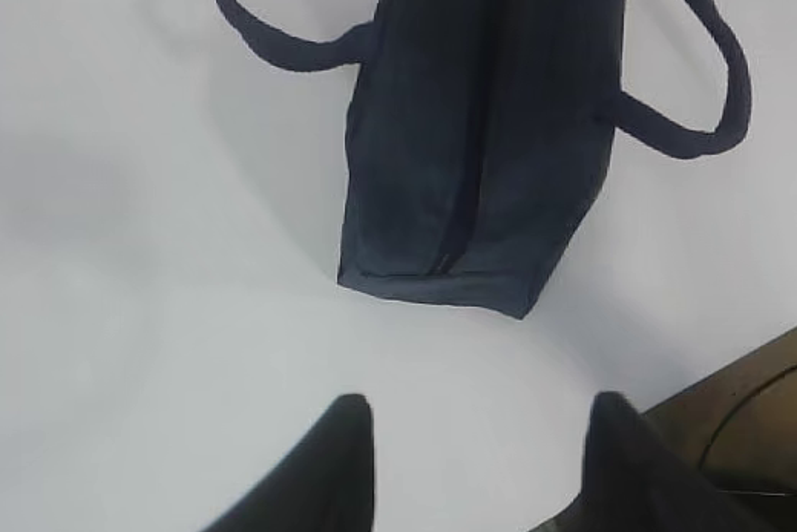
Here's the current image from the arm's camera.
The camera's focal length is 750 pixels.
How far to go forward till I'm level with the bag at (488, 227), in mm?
approximately 239 millimeters
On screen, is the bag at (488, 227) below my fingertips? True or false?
false
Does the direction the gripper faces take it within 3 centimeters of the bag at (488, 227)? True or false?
false
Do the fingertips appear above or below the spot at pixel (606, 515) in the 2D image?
above
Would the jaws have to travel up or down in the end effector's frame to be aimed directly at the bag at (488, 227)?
down
